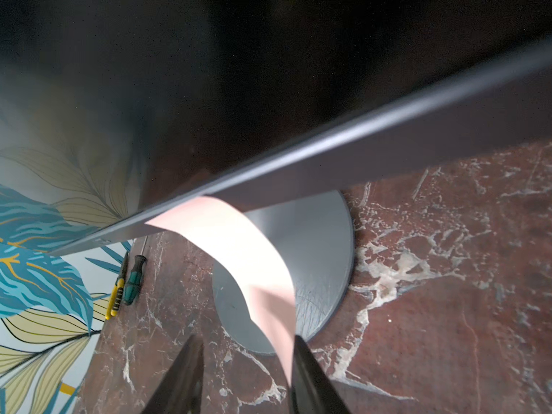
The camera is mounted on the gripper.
Q1. From this vantage point, how far off is pixel column 459, row 393?
A. 13.2 in B. 6.3 in
A1. B.

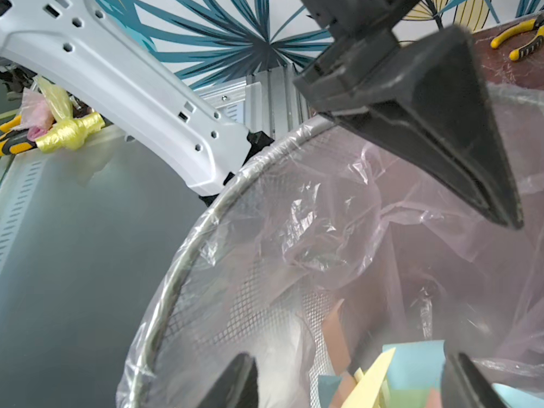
Q2. From this vantage point, how far off is pixel column 174, row 106?
A. 12.5 in B. 24.1 in
A2. A.

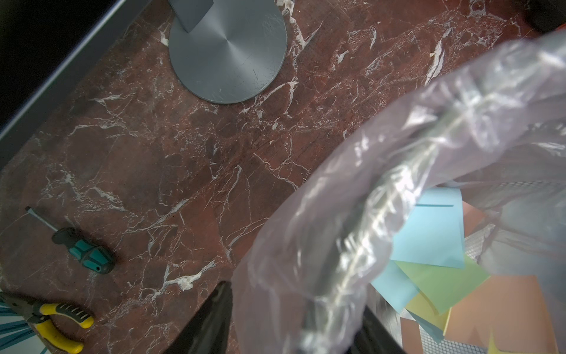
Q3. From this vantage point, how far off is pixel column 465, row 331?
A. 0.8 in B. 6.9 in C. 1.6 in D. 3.3 in
A3. B.

